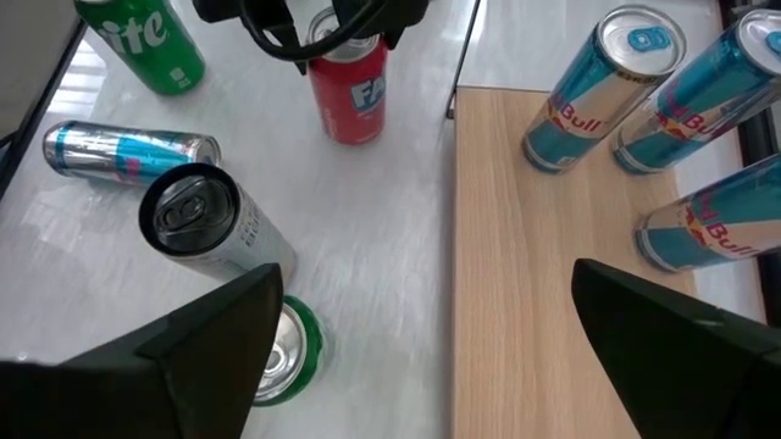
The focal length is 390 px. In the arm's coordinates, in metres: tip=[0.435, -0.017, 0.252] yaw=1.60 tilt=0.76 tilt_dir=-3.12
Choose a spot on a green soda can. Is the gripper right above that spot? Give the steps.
Green soda can: at (294, 364)
Spot straight below the gripper: (399, 352)
Error right in the picture ≈ -0.062 m
Error up in the picture ≈ -0.016 m
Picture right, in the arm's axes = (cos(yaw), sin(yaw)) = (cos(1.60), sin(1.60)) = (-0.029, 1.000)
Picture up, in the arm's axes = (-sin(yaw), cos(yaw)) = (-1.000, -0.029)
Move = error right × picture right + error up × picture up = -0.062 × (-0.029, 1.000) + (-0.016) × (-1.000, -0.029) = (0.018, -0.062) m
Target = tip + move = (0.435, -0.017) + (0.018, -0.062) = (0.453, -0.079) m
Distance to move = √(0.018² + (-0.062)²) = 0.065 m
Lined up (within 0.02 m)? 0.065 ≥ 0.02, so no
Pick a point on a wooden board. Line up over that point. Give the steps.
Wooden board: at (541, 220)
Spot straight below the gripper: (399, 352)
Error right in the picture ≈ 0.120 m
Error up in the picture ≈ 0.105 m
Picture right, in the arm's axes = (cos(yaw), sin(yaw)) = (cos(1.60), sin(1.60)) = (-0.029, 1.000)
Picture up, in the arm's axes = (-sin(yaw), cos(yaw)) = (-1.000, -0.029)
Move = error right × picture right + error up × picture up = 0.120 × (-0.029, 1.000) + 0.105 × (-1.000, -0.029) = (-0.108, 0.117) m
Target = tip + move = (0.435, -0.017) + (-0.108, 0.117) = (0.327, 0.100) m
Distance to move = √((-0.108)² + 0.117²) = 0.159 m
Lined up already (within 0.02 m)? 0.159 ≥ 0.02, so no
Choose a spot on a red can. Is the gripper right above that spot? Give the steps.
Red can: at (348, 72)
Spot straight below the gripper: (399, 352)
Error right in the picture ≈ -0.042 m
Error up in the picture ≈ 0.187 m
Picture right, in the arm's axes = (cos(yaw), sin(yaw)) = (cos(1.60), sin(1.60)) = (-0.029, 1.000)
Picture up, in the arm's axes = (-sin(yaw), cos(yaw)) = (-1.000, -0.029)
Move = error right × picture right + error up × picture up = -0.042 × (-0.029, 1.000) + 0.187 × (-1.000, -0.029) = (-0.186, -0.047) m
Target = tip + move = (0.435, -0.017) + (-0.186, -0.047) = (0.249, -0.064) m
Distance to move = √((-0.186)² + (-0.047)²) = 0.192 m
Lined up (within 0.02 m)? 0.192 ≥ 0.02, so no
